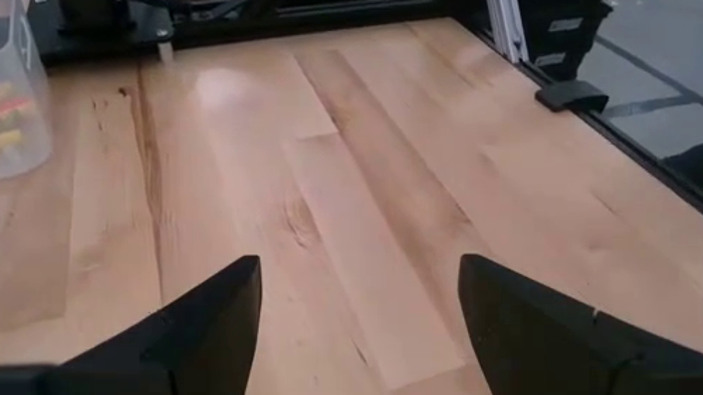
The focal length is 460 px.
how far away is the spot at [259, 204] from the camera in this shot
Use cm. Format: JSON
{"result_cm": 28.1}

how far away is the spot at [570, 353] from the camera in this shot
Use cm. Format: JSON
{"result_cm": 7.0}

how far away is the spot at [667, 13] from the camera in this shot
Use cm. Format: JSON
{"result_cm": 288.2}

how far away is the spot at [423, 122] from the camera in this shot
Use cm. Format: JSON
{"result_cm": 35.9}

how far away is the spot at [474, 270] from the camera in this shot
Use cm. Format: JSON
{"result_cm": 10.1}

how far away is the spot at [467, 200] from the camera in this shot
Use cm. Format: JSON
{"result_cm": 30.0}

